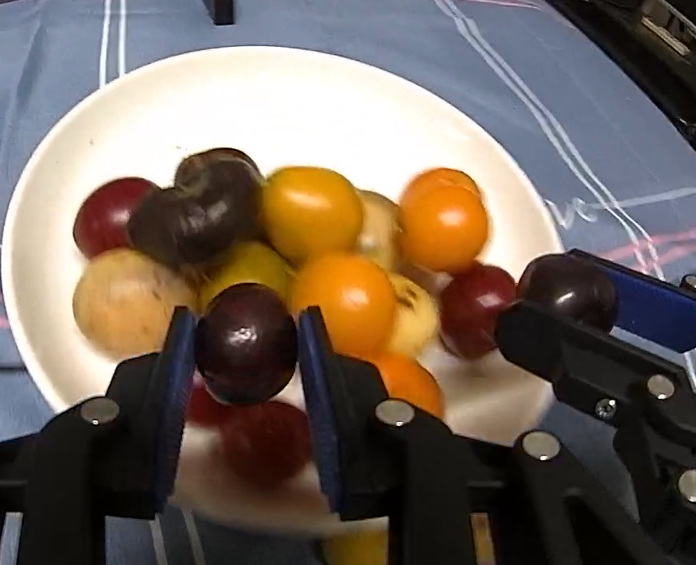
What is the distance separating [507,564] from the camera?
67 millimetres

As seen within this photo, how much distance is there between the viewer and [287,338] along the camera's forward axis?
0.12 meters

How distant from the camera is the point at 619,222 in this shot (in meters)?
0.30

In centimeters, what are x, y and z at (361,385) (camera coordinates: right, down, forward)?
(0.3, 2.1, 9.6)

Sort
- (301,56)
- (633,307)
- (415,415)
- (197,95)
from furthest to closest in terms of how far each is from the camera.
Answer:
1. (301,56)
2. (197,95)
3. (633,307)
4. (415,415)

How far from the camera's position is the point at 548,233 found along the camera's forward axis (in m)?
0.24

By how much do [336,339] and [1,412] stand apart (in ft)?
0.43

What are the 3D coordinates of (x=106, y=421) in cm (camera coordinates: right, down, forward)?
(-3.9, 2.5, 7.4)

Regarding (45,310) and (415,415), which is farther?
(45,310)

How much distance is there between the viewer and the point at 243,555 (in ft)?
0.51

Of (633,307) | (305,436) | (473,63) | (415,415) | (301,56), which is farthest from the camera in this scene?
(473,63)

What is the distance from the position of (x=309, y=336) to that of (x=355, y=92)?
209 millimetres

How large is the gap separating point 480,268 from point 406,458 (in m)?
0.14

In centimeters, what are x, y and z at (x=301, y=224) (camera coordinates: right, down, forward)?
(-1.6, -2.0, 17.1)

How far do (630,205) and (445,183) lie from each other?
211mm

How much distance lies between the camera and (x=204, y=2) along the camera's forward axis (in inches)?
13.77

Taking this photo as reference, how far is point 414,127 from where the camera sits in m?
0.28

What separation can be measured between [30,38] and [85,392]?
0.915 ft

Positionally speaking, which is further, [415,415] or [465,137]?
[465,137]

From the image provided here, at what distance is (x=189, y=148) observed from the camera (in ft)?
0.80

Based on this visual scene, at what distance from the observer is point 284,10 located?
0.36m

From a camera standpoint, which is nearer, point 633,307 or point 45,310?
point 633,307

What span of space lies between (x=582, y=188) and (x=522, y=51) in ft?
0.56
